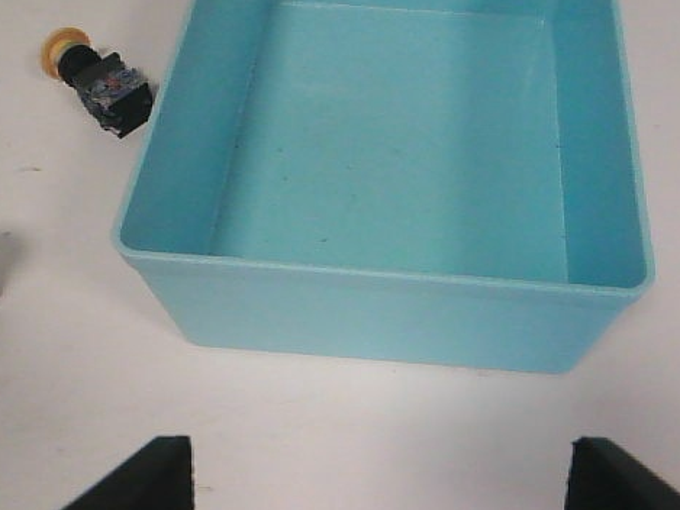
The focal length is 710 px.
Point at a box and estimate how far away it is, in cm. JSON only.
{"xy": [389, 173], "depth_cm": 46.3}
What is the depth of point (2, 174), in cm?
45.4
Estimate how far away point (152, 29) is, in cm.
52.2
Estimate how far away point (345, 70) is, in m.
0.507
